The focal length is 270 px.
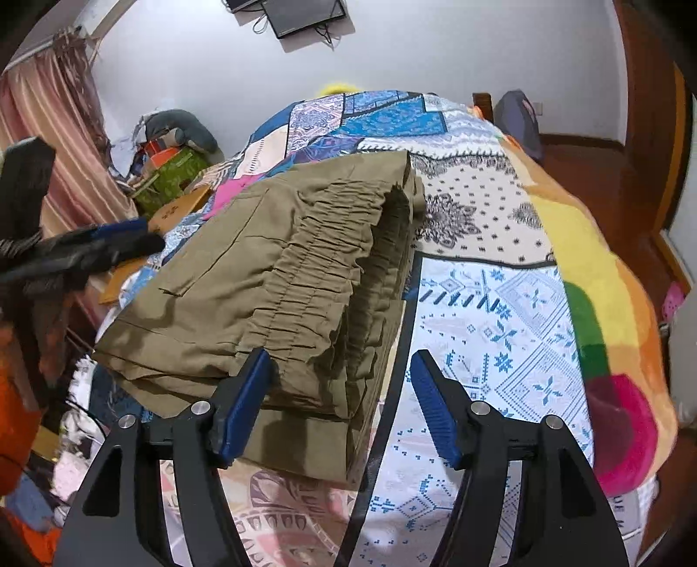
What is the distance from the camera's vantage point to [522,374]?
130 mm

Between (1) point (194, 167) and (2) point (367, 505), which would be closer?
(2) point (367, 505)

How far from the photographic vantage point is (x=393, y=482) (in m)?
0.106

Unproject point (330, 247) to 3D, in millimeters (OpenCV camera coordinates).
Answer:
(-6, -23, 151)

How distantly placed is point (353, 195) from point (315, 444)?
15.0 centimetres

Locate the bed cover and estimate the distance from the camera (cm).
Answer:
(492,305), 16.5 cm

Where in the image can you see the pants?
(279, 279)

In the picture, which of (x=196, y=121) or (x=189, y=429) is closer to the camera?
(x=189, y=429)

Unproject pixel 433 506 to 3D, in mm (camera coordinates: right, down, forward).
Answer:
(45, 105, 93)

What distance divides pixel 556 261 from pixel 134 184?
2057 millimetres

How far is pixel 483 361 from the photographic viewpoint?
14.2cm

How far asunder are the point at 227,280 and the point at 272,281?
29 mm

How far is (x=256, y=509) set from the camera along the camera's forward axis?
0.105 meters

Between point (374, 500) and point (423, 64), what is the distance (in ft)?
5.600

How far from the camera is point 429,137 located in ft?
1.275

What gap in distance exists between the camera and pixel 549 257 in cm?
17.7

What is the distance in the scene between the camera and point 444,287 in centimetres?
18.2

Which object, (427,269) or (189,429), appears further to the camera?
(427,269)

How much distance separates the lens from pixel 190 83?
1165 millimetres
